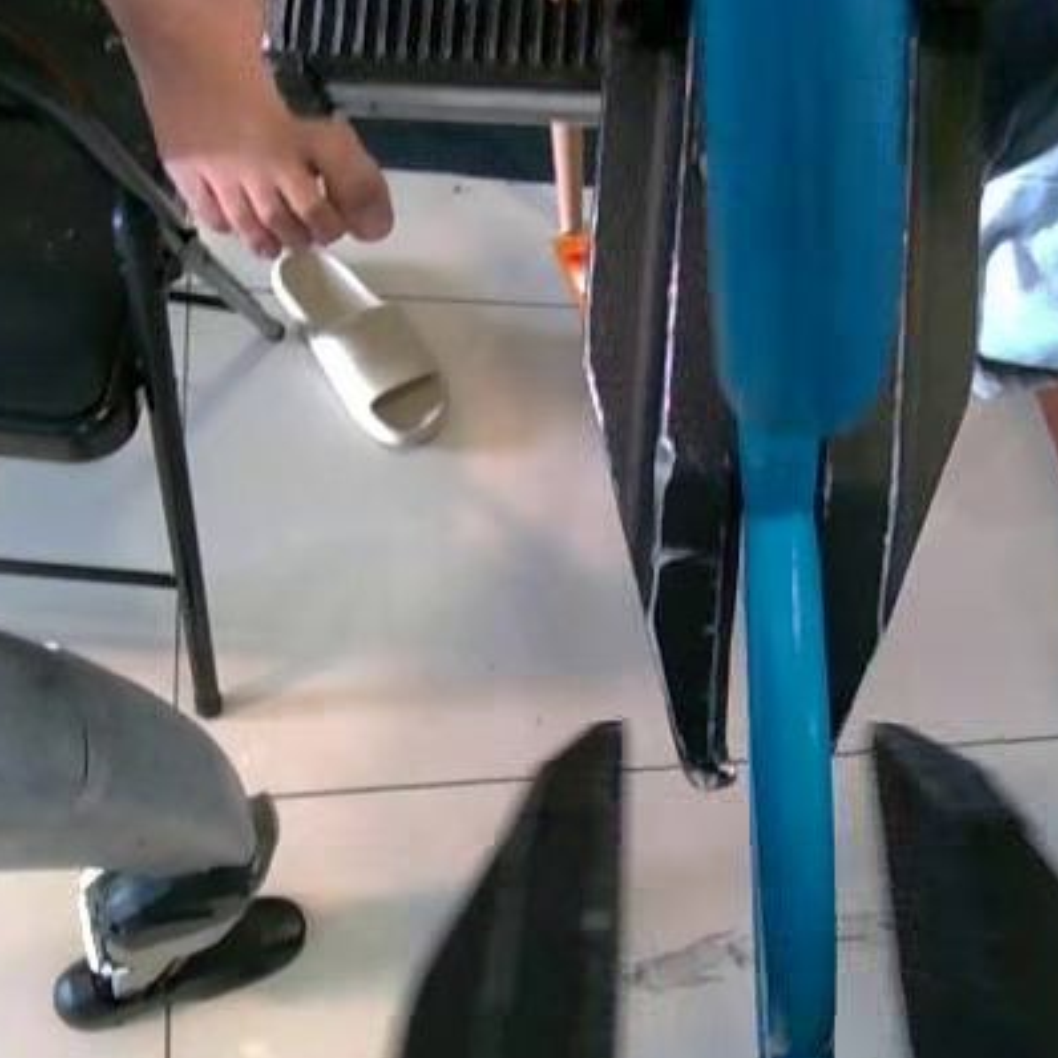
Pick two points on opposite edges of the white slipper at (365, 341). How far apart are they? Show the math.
Physical span ≈ 9.7 cm
Opposite edges: (323, 368), (404, 317)
Span in pixels = sqrt((404 - 323)^2 + (368 - 317)^2) = 96 px
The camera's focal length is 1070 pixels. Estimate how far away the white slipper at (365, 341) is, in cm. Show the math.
Distance from the camera = focal length * physical span / span in pixels = 1070 * 9.7 / 96 = 108.1 cm
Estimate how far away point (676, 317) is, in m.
0.094
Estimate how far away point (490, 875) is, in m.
0.087
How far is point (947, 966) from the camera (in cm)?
8.0
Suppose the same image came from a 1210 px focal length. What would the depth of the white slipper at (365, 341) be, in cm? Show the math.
Distance from the camera = focal length * physical span / span in pixels = 1210 * 9.7 / 96 = 122.3 cm
